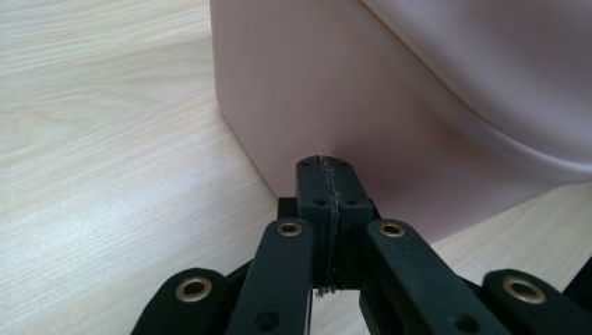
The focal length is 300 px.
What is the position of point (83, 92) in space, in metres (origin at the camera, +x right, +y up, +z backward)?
(-0.135, 0.048, -0.191)

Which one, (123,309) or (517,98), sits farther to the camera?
(123,309)

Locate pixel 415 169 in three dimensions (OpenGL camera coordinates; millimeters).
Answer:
(31, -1, -78)

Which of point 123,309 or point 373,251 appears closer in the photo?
point 373,251

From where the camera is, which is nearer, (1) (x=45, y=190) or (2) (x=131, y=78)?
(1) (x=45, y=190)

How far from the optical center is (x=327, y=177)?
0.094m

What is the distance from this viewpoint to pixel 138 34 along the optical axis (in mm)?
226

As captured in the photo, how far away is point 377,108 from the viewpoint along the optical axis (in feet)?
0.256

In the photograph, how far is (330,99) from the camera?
0.295 ft

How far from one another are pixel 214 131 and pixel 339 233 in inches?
5.37

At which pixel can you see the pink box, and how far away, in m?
(390, 110), 0.075 m

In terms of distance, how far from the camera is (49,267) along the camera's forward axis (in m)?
0.140

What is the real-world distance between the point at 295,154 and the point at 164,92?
0.120 meters

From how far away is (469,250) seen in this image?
0.185m

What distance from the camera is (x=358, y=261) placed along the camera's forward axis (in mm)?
82

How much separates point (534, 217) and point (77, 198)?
0.931 feet

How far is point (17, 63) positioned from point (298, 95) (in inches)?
8.05

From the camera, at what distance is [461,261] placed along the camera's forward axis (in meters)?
0.180
